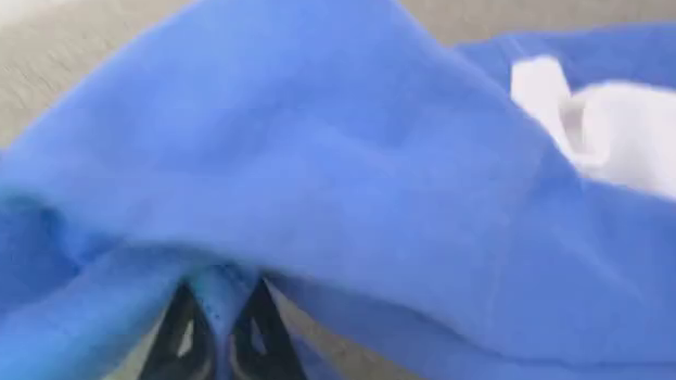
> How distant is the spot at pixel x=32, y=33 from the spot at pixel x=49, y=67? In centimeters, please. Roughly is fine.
3 cm
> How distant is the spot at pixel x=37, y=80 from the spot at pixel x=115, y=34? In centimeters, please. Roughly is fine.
4 cm
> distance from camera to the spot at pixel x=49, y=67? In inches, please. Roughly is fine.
8 in
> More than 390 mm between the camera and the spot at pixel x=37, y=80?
no
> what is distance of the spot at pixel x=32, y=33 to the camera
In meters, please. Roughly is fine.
0.20 m
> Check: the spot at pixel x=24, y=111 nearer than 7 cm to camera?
no
